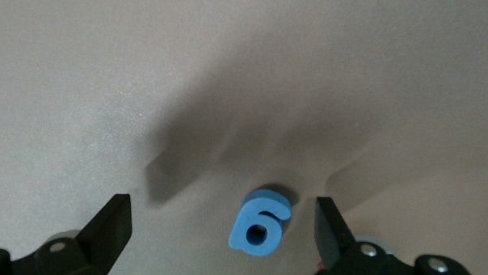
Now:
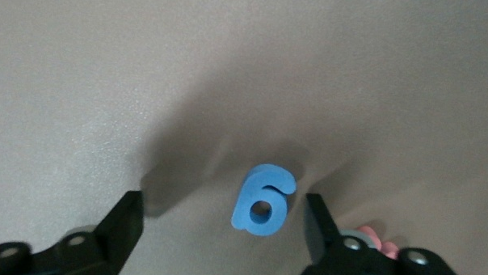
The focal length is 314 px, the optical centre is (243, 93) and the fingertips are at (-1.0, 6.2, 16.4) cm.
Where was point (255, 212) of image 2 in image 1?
[252, 233]
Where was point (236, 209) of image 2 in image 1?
[233, 230]
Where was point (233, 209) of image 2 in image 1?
[232, 230]
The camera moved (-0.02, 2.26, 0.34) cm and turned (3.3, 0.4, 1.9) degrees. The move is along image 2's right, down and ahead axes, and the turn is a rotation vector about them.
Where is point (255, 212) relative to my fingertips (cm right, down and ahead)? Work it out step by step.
Same point in image 1: (252, 233)
Lens distortion: small
Corrected for the turn = (252, 233) rotated by (-3.3, -0.4, -1.9) degrees = (255, 255)
Shift in y = 255 - 212 = 43 px
Pixels from centre = 255 - 93 = 162 px
Depth = (focal length * move down - pixels from centre * move ahead) / shift = (314 * 2.26 - 162 * 0.34) / 43 = (709.64 - 55.08) / 43 = 654.56 / 43 = 15.2 cm
Right of the camera = (x - centre x) * depth / focal length = (255 - 243) * 15.2 / 314 = 0.6 cm
Down from the camera = (y - centre y) * depth / focal length = (212 - 93) * 15.2 / 314 = 5.8 cm
Offset = (right, down, depth) - fingertips = (0.6, 5.8, 15.2) - (-1.0, 6.2, 16.4) = (1.6, -0.4, -1.2) cm
Between the fingers? yes
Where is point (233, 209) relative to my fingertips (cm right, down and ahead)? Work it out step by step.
Same point in image 1: (232, 230)
Lens distortion: small
Corrected for the turn = (232, 230) rotated by (-3.3, -0.4, -1.9) degrees = (234, 252)
Shift in y = 252 - 209 = 43 px
Pixels from centre = 252 - 93 = 159 px
Depth = (focal length * move down - pixels from centre * move ahead) / shift = (314 * 2.26 - 159 * 0.34) / 43 = (709.64 - 54.06) / 43 = 655.58 / 43 = 15.2 cm
Right of the camera = (x - centre x) * depth / focal length = (233 - 243) * 15.2 / 314 = -0.5 cm
Down from the camera = (y - centre y) * depth / focal length = (209 - 93) * 15.2 / 314 = 5.6 cm
Offset = (right, down, depth) - fingertips = (-0.5, 5.6, 15.2) - (-1.0, 6.2, 16.4) = (0.5, -0.6, -1.2) cm
Between the fingers? yes
